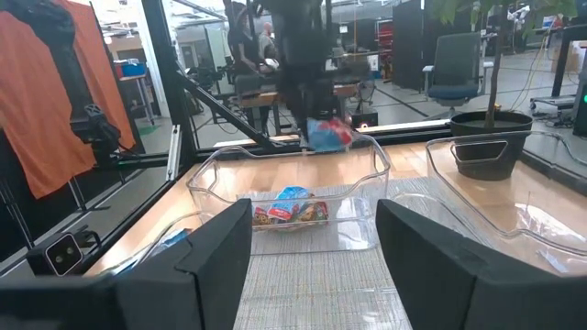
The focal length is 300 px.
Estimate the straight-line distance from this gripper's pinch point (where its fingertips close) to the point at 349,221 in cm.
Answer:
32.1

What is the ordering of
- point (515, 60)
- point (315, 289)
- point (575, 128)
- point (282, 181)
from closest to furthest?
point (315, 289) < point (282, 181) < point (575, 128) < point (515, 60)

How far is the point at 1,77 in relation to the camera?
2037 mm

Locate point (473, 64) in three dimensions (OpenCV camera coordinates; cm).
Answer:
(162.3, -88.9, 255.8)

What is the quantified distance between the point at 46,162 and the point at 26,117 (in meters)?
0.37

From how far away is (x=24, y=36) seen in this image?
2.24 m

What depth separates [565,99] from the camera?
282.0 cm

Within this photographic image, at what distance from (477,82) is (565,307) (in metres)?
3.08

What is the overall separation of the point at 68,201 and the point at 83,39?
5.521ft

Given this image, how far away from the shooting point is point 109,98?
10.803 ft

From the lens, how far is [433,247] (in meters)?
0.07

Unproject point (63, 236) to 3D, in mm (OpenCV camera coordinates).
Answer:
(-300, 95, 384)

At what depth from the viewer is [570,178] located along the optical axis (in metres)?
0.47

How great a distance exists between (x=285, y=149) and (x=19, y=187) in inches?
95.51

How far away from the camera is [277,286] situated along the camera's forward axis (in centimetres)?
33.3

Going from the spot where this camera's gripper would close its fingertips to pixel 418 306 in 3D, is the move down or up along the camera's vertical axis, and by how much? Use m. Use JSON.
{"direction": "down", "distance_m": 0.020}

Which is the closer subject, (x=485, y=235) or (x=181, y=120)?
(x=485, y=235)

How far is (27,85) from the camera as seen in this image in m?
2.21

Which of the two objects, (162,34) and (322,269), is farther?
(162,34)

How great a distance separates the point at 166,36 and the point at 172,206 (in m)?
0.42

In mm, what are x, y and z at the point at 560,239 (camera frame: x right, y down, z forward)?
(331, 91, 353)

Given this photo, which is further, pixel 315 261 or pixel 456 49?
pixel 456 49

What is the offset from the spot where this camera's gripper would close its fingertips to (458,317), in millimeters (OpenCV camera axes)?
(26, 15, -46)

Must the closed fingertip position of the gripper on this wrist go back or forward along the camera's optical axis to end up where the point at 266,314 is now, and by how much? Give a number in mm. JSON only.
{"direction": "forward", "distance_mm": 187}

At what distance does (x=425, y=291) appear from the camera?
7.6 cm

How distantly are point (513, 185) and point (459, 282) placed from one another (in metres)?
0.55

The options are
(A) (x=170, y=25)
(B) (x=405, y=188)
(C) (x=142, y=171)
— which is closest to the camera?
(B) (x=405, y=188)
